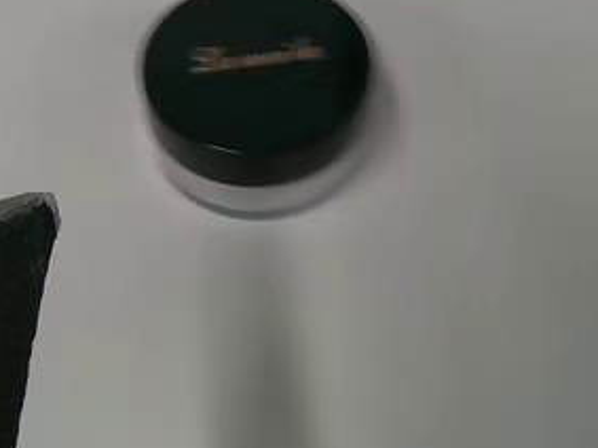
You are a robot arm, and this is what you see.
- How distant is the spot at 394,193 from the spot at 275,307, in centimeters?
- Around 3.9cm.
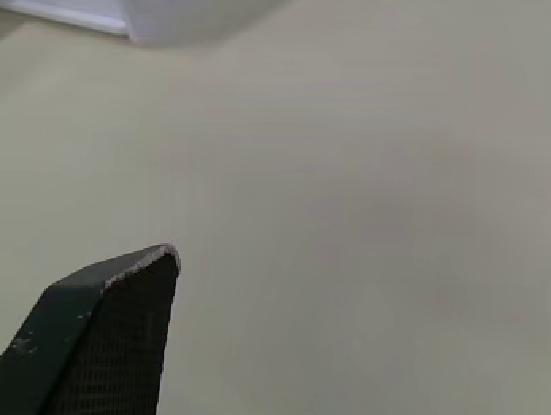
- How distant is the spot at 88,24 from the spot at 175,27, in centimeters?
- Around 5.1cm.
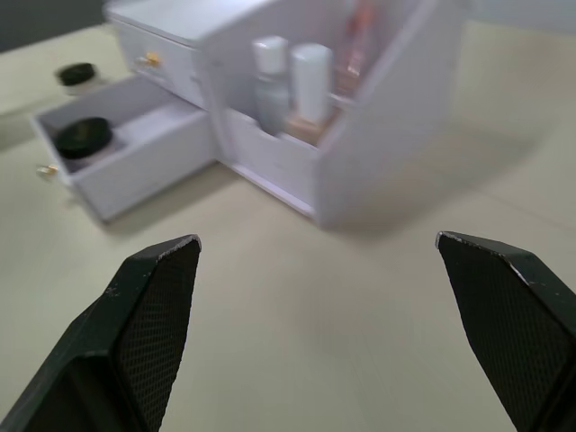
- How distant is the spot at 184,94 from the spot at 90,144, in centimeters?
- Around 9.9cm.
